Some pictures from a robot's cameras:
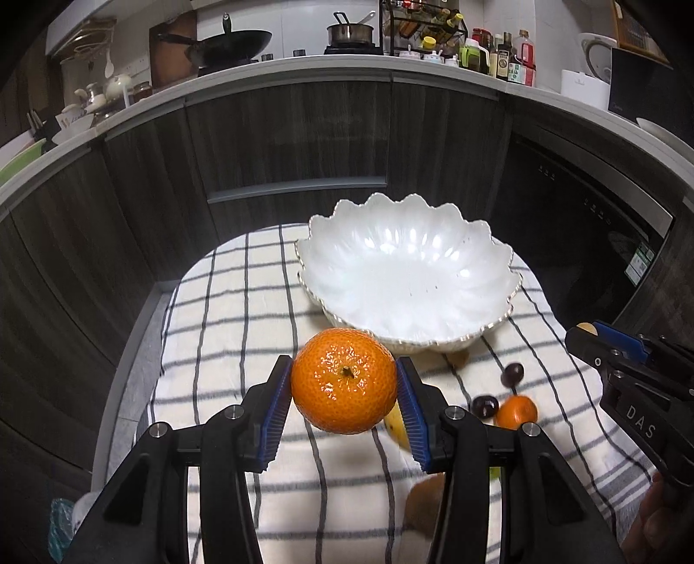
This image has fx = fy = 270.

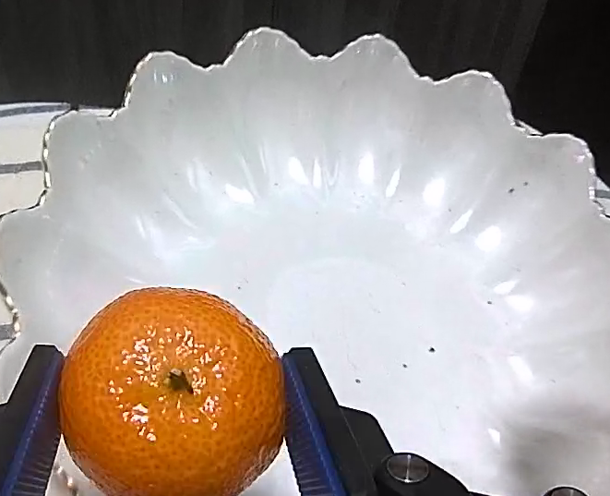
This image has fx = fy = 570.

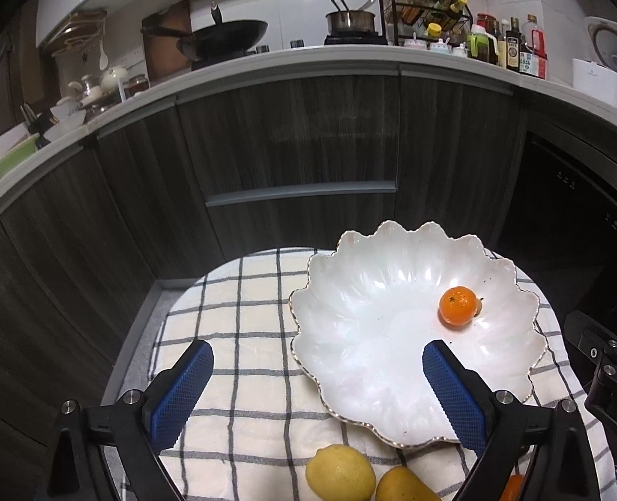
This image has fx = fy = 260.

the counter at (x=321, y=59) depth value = 504 mm
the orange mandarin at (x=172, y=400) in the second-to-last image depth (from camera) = 94 mm
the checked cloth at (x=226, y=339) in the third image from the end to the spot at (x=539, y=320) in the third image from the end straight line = 429 mm
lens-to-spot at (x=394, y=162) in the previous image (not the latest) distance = 313 mm
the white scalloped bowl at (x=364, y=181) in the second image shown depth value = 312 mm
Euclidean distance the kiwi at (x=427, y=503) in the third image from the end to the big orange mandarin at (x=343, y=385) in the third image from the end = 144 mm
